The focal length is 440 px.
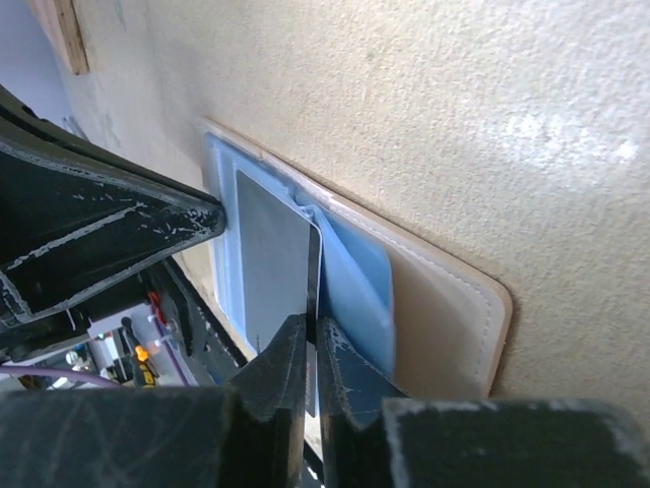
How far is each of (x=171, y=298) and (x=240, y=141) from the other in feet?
0.730

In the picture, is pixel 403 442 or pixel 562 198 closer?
pixel 403 442

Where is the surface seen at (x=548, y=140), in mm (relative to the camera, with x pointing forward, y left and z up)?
(73, -37, 17)

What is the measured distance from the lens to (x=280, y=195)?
0.483 feet

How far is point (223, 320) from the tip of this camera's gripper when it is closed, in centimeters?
16.3

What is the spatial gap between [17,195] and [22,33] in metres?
0.494

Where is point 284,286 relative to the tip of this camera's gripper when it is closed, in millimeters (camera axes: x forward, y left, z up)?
(14, 11, 13)

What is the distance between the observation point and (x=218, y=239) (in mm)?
212

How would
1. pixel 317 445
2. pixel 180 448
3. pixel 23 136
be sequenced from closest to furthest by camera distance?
pixel 180 448 → pixel 317 445 → pixel 23 136

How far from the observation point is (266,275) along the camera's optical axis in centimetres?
17.3

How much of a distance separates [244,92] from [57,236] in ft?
0.279

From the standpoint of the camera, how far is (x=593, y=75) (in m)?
0.065

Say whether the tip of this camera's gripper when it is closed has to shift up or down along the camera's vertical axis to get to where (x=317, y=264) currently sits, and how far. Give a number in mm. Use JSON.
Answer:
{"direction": "up", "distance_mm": 22}

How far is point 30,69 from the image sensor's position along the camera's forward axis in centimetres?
53.3

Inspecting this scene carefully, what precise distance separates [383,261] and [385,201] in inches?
0.61

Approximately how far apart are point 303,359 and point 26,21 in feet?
1.975

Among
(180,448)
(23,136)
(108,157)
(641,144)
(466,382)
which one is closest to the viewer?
(180,448)

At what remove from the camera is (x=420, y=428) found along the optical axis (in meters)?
0.031

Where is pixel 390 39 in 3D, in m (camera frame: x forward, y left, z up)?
(0.094, -0.014, 0.043)

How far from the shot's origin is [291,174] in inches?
5.68

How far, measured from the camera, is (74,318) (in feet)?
1.206

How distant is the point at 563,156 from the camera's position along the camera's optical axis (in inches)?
2.85

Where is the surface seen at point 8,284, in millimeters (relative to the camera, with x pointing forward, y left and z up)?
(149, 109, -14)

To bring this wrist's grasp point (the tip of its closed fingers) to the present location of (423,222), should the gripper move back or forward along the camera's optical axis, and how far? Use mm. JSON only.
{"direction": "back", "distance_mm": 43}

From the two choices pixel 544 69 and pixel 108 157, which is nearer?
pixel 544 69

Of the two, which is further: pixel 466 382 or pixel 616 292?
pixel 466 382
